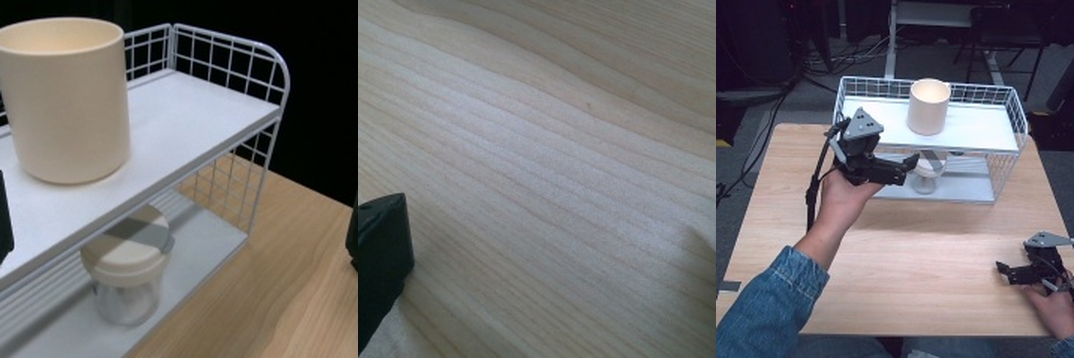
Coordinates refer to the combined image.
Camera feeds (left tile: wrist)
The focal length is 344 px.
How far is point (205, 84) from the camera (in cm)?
37.9
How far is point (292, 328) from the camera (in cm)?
37.1
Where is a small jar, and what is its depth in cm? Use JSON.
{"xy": [126, 273], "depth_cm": 28.0}
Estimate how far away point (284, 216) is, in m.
0.508
